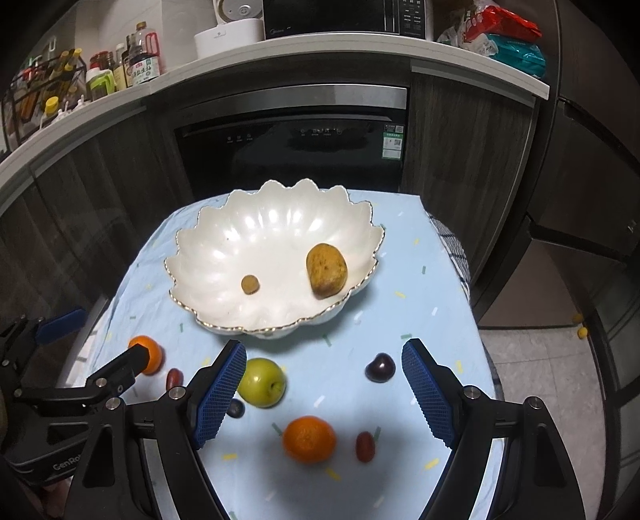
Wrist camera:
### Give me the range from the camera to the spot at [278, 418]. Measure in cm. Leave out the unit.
20.8

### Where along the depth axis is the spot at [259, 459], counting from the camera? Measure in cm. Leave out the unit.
17.8

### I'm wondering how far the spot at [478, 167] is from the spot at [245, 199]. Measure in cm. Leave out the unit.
52.7

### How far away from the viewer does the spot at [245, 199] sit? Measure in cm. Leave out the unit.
38.3

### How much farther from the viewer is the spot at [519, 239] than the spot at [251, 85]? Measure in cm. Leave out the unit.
9.5

